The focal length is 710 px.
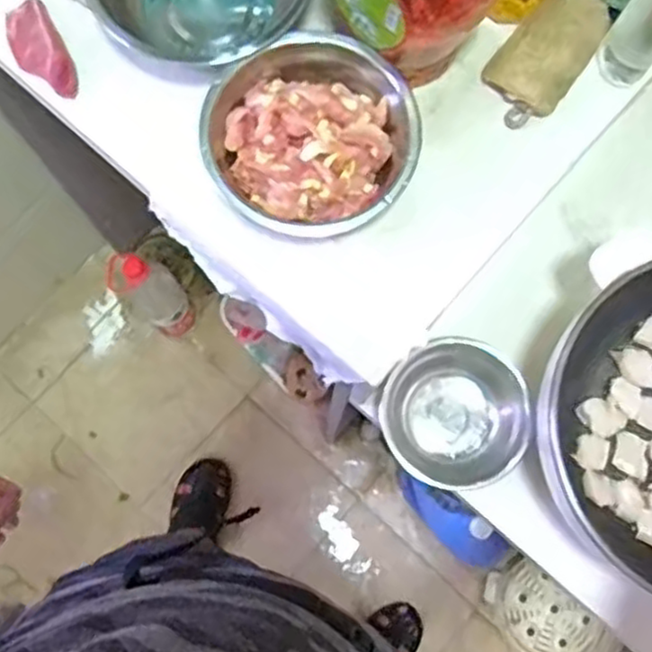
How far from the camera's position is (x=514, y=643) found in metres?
1.202

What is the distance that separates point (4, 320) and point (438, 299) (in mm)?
1019

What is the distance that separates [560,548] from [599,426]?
0.109 m

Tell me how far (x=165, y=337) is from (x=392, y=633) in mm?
673

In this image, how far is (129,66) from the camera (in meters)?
0.556

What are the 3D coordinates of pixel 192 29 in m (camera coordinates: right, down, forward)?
(-0.110, -0.245, 0.601)

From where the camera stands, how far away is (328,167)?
496 millimetres

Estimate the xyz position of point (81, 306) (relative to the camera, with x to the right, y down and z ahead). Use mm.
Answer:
(-473, -38, 1376)

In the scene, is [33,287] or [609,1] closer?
[609,1]

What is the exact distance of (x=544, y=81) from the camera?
1.739ft

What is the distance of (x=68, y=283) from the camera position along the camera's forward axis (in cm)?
136.7

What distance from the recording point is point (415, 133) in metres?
0.492

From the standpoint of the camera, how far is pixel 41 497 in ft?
4.225

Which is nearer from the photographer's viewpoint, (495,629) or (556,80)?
(556,80)

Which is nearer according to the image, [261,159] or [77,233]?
[261,159]

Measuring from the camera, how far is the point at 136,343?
134.3cm

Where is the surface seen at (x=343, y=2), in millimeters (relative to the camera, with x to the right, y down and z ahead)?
(12, -220, 495)

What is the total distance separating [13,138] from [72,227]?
0.272 meters

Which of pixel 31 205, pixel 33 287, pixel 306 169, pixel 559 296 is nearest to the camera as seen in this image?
pixel 306 169

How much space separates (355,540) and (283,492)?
0.159 meters

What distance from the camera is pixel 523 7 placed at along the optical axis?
21.50 inches

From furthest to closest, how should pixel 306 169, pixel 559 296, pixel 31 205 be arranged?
pixel 31 205, pixel 559 296, pixel 306 169

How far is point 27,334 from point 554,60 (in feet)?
3.714
